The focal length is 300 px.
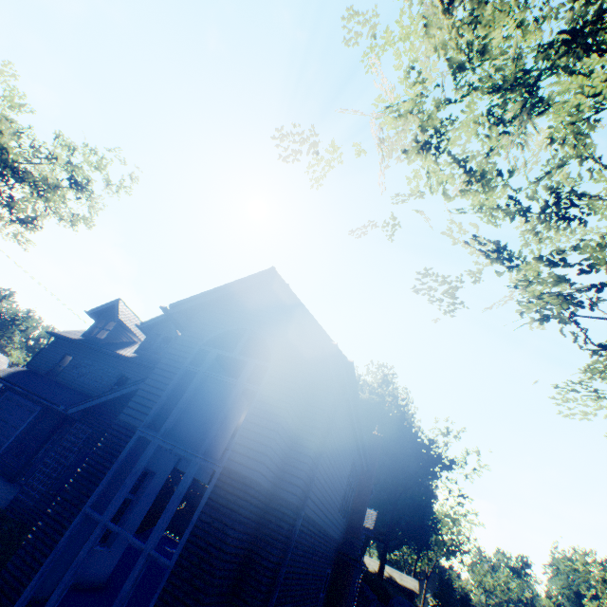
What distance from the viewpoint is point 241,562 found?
5.95 meters

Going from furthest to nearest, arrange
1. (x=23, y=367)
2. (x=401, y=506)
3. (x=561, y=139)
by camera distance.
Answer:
(x=401, y=506), (x=23, y=367), (x=561, y=139)

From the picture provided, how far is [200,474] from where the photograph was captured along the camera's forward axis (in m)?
11.6

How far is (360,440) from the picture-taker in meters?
12.0

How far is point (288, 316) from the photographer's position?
8734 millimetres

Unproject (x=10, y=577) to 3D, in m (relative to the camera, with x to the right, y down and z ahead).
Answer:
(-5.54, 5.18, 5.75)

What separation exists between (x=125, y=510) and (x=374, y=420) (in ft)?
144

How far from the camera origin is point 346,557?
12570mm

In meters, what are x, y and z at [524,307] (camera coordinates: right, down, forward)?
(2.47, 0.05, 3.41)

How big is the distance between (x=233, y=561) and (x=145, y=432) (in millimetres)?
3328

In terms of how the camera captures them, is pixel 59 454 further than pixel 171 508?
Yes

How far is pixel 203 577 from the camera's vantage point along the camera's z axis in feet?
16.9

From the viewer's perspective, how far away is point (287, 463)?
283 inches

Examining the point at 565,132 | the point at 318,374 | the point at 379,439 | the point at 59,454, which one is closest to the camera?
the point at 565,132

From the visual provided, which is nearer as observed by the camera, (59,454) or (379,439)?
(59,454)

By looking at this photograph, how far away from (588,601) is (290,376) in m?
78.4

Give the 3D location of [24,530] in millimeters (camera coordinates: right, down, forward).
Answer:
(-8743, 7110, 9500)

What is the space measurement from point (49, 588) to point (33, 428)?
12184mm

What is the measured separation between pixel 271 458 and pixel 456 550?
87.2m

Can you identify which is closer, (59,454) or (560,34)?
(560,34)

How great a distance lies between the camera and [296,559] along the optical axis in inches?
292

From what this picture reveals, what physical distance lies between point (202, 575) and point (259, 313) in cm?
583

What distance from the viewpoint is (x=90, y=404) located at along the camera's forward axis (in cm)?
1198
